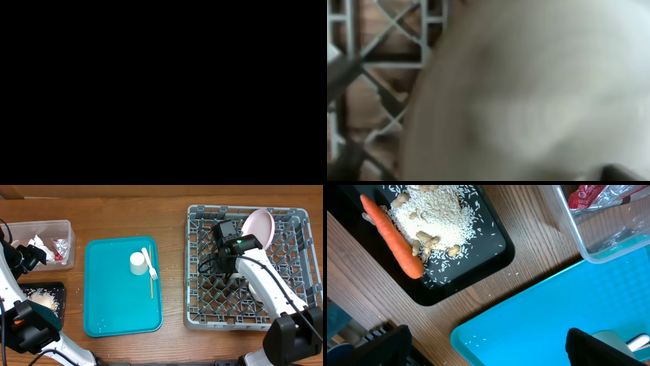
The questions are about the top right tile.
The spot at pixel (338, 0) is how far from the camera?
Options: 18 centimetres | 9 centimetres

18 centimetres

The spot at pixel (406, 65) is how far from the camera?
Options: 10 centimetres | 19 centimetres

19 centimetres

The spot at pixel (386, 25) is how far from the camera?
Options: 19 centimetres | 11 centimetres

19 centimetres

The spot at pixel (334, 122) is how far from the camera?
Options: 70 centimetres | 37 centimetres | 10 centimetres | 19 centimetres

19 centimetres

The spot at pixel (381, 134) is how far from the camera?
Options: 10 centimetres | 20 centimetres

20 centimetres

